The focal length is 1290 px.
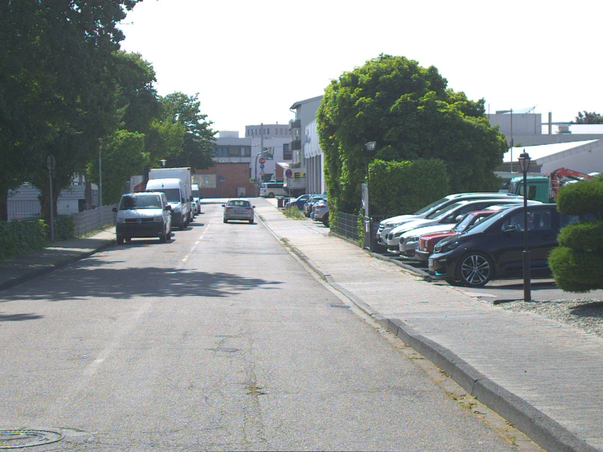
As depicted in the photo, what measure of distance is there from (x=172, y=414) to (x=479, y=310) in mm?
10371

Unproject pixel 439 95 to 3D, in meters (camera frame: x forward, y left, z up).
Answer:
(42.00, -4.49, 4.20)

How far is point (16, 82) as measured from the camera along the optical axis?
109 feet

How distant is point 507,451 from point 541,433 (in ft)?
1.72

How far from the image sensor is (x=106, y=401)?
1003 cm

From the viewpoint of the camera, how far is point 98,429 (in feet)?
28.8

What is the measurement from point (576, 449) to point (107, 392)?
4261mm

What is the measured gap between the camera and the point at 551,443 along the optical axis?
8.24m

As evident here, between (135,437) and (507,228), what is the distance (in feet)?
57.0

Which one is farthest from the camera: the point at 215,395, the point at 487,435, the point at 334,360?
the point at 334,360

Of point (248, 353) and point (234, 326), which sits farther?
point (234, 326)

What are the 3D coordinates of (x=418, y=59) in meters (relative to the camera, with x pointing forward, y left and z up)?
(44.97, -4.06, 5.77)

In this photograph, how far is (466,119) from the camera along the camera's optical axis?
1665 inches

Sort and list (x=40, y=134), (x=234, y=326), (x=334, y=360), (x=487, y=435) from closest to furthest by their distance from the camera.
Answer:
1. (x=487, y=435)
2. (x=334, y=360)
3. (x=234, y=326)
4. (x=40, y=134)

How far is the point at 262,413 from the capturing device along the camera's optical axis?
961 cm

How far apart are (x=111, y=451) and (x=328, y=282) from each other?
1906 centimetres

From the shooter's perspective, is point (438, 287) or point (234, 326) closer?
point (234, 326)

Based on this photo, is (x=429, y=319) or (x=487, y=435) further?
(x=429, y=319)

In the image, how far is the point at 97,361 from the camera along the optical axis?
42.3ft

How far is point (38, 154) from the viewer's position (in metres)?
33.0

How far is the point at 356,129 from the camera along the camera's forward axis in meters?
43.6

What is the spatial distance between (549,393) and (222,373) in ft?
10.2

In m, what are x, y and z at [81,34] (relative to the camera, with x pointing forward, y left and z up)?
(31.93, 5.44, 4.71)
